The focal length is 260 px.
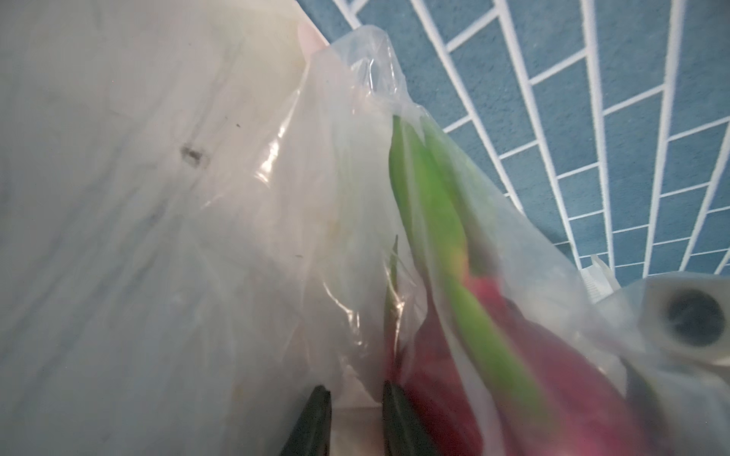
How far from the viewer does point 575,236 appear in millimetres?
342

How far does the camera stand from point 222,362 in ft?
0.250

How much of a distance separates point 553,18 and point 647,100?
0.107 meters

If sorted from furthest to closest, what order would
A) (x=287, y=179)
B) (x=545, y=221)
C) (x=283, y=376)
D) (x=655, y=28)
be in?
(x=545, y=221), (x=655, y=28), (x=287, y=179), (x=283, y=376)

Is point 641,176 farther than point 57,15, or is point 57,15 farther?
point 641,176

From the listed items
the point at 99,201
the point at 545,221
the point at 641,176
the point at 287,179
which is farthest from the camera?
the point at 545,221

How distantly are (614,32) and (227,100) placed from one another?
0.766ft

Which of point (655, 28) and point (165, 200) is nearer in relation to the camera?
point (165, 200)

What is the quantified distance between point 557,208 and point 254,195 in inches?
13.64

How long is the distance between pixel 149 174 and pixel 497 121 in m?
0.247

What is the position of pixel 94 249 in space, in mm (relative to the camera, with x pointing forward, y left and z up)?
(62, 64, -1)

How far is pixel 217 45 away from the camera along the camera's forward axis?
9.9 cm

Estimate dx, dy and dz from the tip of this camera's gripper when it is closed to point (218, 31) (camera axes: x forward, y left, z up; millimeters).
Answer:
(6, 55, 129)

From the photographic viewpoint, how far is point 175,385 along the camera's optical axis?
67mm

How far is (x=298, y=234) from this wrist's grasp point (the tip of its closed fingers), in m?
0.061

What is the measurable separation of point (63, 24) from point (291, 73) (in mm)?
78

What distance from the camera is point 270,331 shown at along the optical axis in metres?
0.090

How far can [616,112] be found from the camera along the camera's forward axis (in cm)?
20.3

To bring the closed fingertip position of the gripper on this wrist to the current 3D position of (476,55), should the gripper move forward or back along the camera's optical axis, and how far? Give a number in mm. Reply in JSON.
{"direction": "forward", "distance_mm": 84}

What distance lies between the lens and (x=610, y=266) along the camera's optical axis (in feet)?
1.291

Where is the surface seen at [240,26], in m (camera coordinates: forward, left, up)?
(0.110, 0.050, 0.088)

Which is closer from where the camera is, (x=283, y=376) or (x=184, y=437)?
(x=184, y=437)

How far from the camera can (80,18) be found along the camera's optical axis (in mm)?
70

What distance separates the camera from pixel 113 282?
0.063m

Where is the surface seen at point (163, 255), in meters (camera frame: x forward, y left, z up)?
(0.072, 0.054, -0.003)

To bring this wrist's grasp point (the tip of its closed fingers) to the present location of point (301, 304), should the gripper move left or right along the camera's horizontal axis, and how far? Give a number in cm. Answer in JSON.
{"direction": "left", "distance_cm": 2.2}

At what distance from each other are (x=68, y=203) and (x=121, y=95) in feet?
0.109
